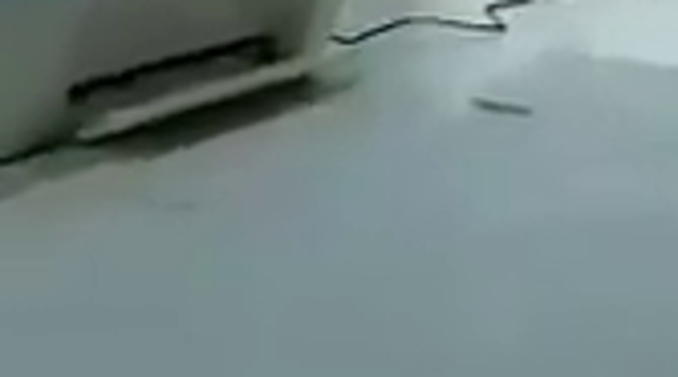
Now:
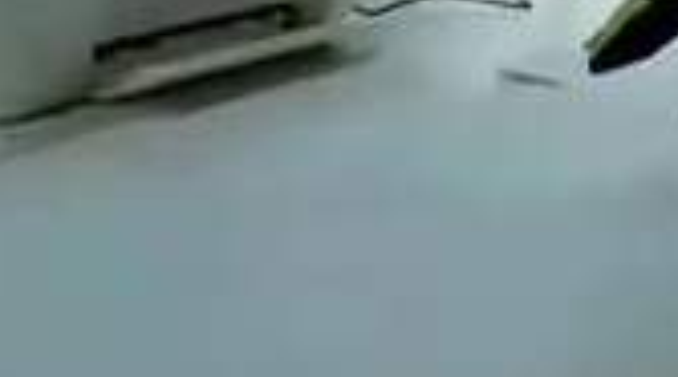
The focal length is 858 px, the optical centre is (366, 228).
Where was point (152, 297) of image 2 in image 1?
[129, 345]
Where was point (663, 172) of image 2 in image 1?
[637, 198]
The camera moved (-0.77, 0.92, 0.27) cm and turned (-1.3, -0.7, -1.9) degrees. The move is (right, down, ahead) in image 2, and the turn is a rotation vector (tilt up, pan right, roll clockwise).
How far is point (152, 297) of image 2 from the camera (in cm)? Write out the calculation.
In image 1: (129, 345)
Lens distortion: too large to triangulate
Depth ~ 34.1 cm
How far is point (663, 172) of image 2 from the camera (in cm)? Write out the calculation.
In image 1: (637, 198)
Lens distortion: too large to triangulate
Depth ~ 43.7 cm
